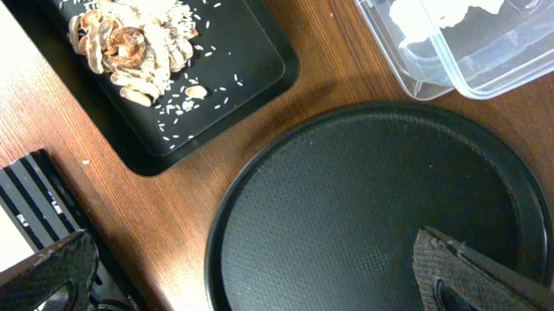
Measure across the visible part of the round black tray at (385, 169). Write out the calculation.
True size ≈ 33.6 cm
Edges: (221, 206), (546, 206)
Apparent size = 546 - 221 = 325 px
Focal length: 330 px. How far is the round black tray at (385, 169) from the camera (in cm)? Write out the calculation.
Distance from the camera = focal length · true size / apparent size = 330 · 33.6 / 325 = 34.1 cm
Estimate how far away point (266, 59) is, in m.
0.325
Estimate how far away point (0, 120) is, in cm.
33.9
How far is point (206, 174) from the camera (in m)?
0.347
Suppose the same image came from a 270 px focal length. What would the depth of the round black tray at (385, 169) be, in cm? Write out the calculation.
Distance from the camera = focal length · true size / apparent size = 270 · 33.6 / 325 = 27.9 cm
